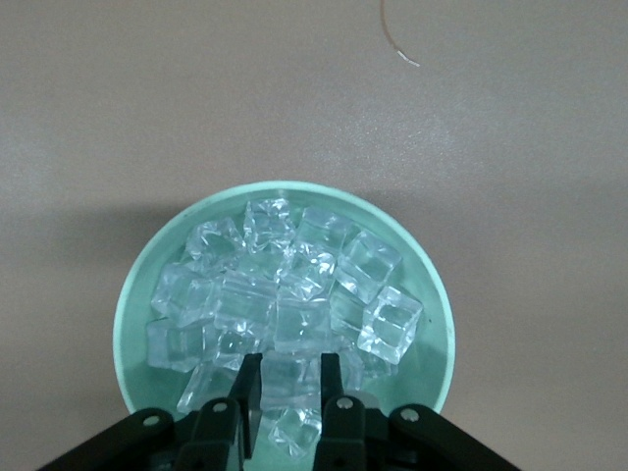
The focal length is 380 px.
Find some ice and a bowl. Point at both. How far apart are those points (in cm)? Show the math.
Ice: at (391, 318), depth ≈ 16.8 cm
Bowl: at (422, 382), depth ≈ 16.0 cm
Offset across the image ≈ 2.8 cm
Depth offset = 16.8 - 16.0 = 0.8 cm
Distance = √(offset across the image² + depth offset²) = √(2.8² + 0.8²) = 2.9 cm
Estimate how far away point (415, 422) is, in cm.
10.5
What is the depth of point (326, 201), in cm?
15.5
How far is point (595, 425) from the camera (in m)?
0.21
